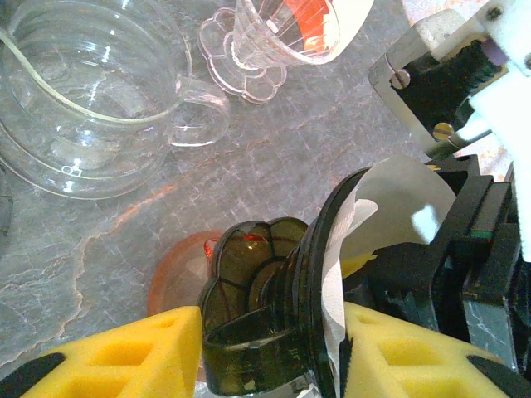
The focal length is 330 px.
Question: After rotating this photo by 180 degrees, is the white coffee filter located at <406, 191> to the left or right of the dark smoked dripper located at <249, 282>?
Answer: left

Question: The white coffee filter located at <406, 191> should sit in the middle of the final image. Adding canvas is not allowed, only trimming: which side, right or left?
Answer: left

